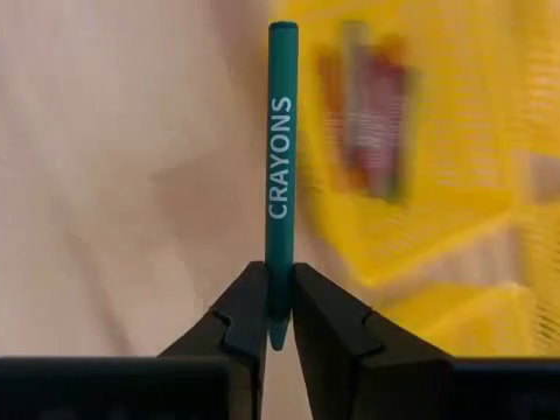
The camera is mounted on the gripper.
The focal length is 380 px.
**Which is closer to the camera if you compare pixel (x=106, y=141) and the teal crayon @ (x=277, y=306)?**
The teal crayon @ (x=277, y=306)

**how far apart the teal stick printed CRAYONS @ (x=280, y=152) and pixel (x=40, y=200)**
6.0 in

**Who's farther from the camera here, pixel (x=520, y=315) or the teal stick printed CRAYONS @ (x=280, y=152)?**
Pixel (x=520, y=315)

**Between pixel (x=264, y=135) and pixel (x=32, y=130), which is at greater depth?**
Pixel (x=264, y=135)

